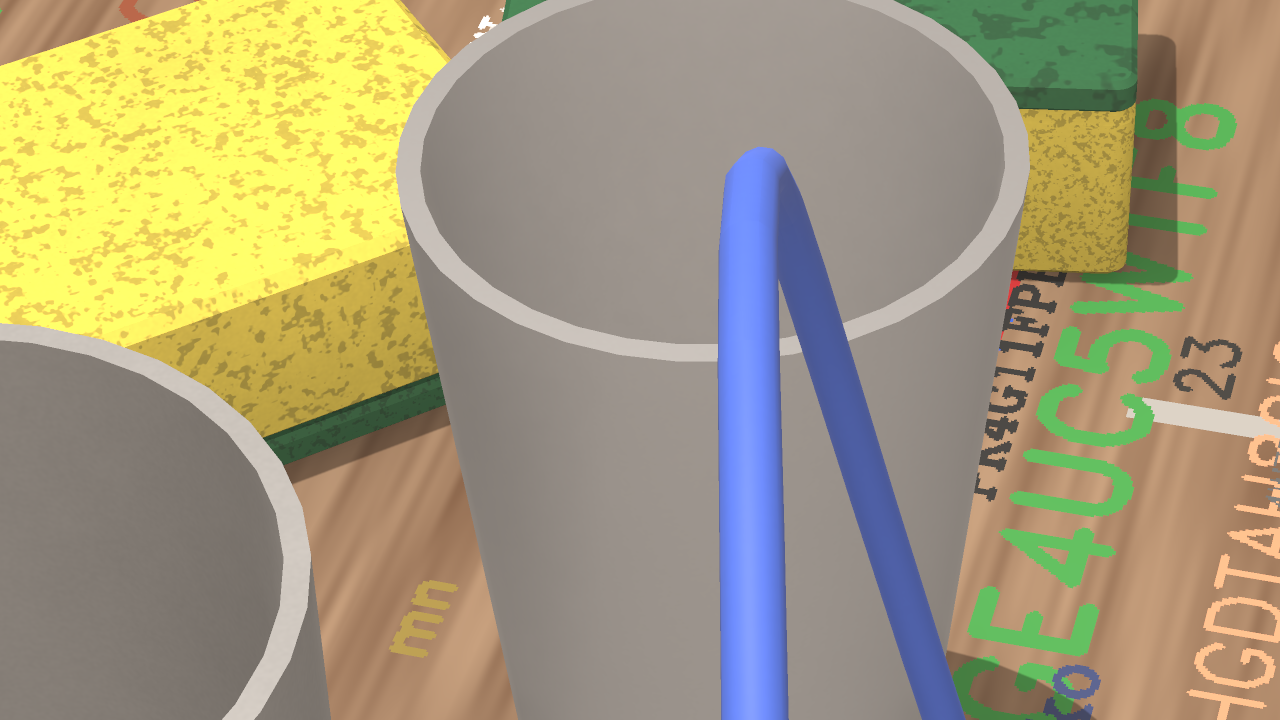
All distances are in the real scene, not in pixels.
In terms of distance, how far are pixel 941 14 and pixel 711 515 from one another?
17.2 centimetres

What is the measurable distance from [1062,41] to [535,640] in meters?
0.160

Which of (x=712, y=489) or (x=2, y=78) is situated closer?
(x=712, y=489)

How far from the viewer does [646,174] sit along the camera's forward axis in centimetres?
52.0

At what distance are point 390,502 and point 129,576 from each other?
121 millimetres

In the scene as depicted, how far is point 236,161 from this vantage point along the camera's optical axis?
1.977ft

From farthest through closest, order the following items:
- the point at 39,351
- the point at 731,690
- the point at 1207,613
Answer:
the point at 1207,613
the point at 39,351
the point at 731,690

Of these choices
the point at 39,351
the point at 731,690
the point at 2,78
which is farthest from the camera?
the point at 2,78

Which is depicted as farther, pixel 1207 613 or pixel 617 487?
pixel 1207 613

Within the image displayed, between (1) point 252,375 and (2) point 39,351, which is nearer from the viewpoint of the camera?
(2) point 39,351

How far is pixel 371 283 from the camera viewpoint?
590 mm

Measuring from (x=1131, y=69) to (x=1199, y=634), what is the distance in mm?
92

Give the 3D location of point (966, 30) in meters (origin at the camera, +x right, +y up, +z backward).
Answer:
(0.051, 0.052, -0.617)

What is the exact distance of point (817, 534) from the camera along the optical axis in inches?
18.69

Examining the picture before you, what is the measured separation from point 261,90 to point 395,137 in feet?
0.082

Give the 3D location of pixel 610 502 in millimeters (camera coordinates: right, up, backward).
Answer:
(-4, -17, -471)

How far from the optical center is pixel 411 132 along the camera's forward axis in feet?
1.585

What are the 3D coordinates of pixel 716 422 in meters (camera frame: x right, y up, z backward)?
(0.009, -0.007, -0.457)

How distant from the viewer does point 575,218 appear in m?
0.519

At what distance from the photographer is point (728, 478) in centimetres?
25.1

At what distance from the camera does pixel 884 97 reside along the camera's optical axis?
50.5 cm

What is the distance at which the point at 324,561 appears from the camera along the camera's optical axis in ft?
1.930

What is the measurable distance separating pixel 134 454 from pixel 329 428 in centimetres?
14.0
